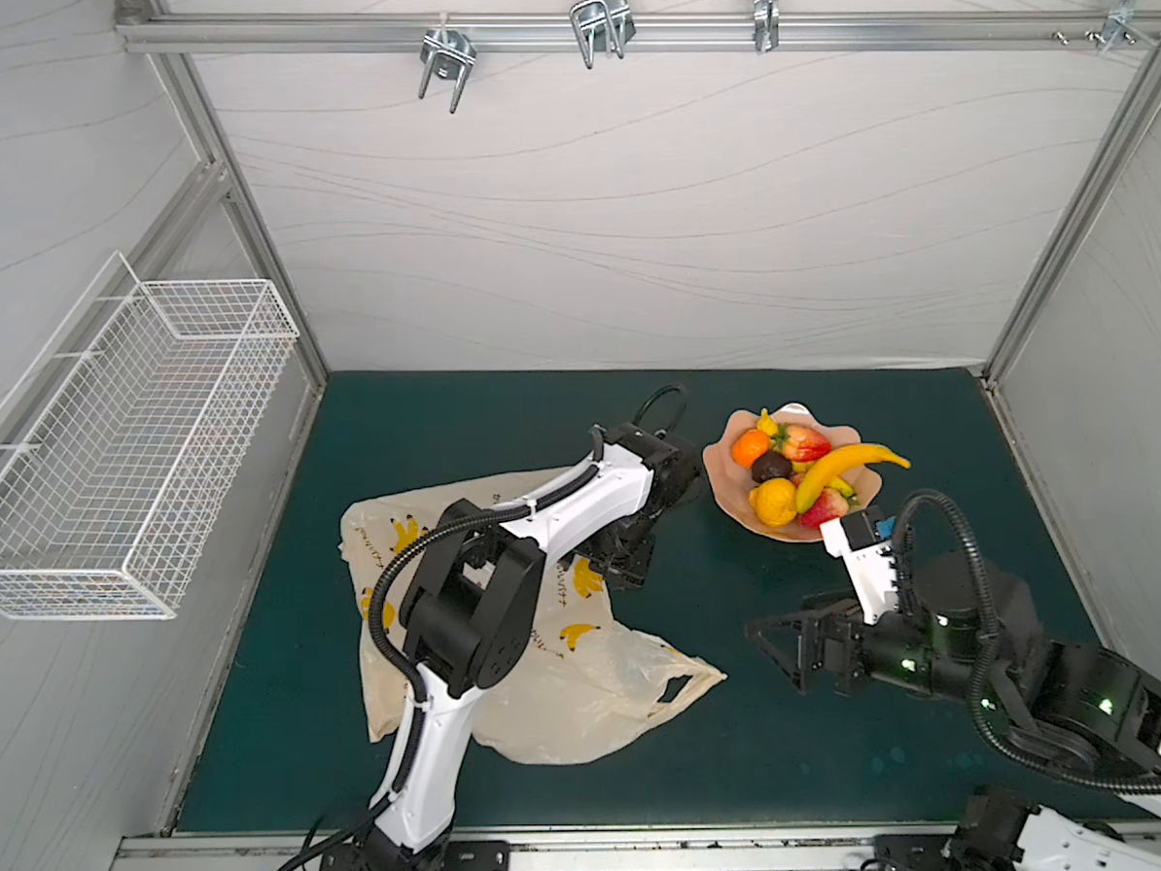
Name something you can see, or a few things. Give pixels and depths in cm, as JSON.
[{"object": "red strawberry toy", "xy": [802, 443], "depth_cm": 104.1}, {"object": "dark brown toy fruit", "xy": [773, 465], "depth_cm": 105.5}]
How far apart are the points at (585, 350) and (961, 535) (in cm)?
86.4
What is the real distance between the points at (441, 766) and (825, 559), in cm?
37.6
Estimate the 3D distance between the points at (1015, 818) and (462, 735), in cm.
51.9
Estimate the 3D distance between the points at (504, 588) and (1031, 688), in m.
0.383
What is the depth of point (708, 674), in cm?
86.4
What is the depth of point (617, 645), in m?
0.877
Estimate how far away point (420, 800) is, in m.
0.616
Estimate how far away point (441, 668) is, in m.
0.585
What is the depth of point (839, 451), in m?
1.034
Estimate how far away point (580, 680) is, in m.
0.857
